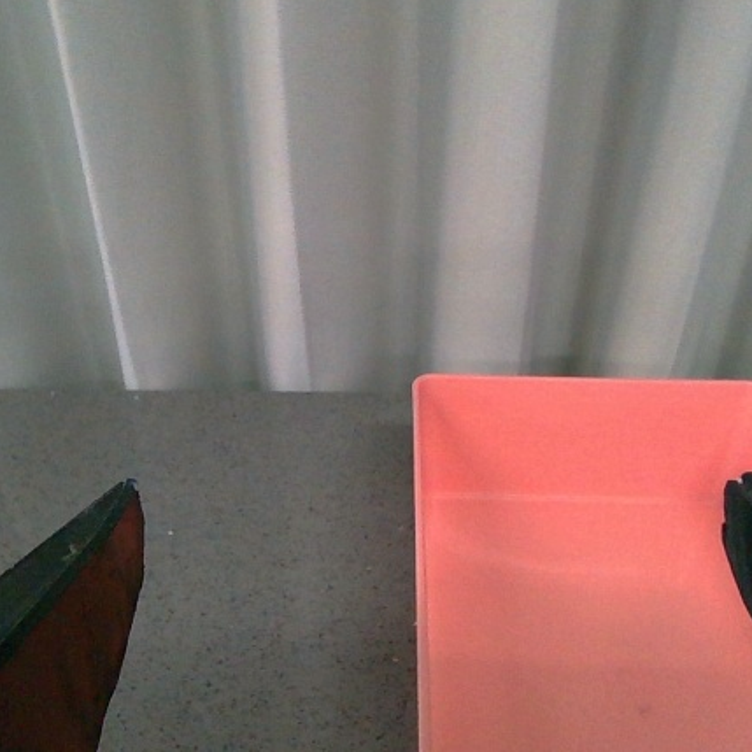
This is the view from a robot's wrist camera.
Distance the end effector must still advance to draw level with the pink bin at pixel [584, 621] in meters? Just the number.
0.208
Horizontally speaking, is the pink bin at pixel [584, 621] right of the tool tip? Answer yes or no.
Yes.
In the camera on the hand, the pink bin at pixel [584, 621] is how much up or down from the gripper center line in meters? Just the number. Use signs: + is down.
0.294
